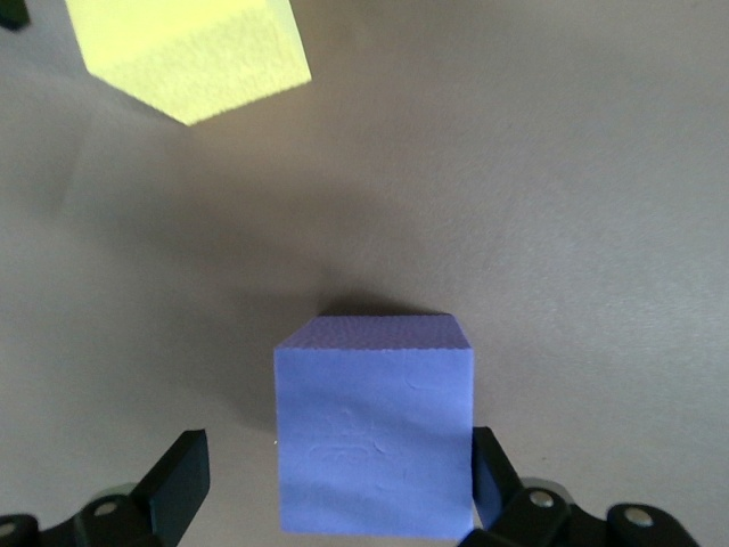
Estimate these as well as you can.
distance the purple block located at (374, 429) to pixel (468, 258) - 3.3 inches.
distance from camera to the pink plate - Not in frame.
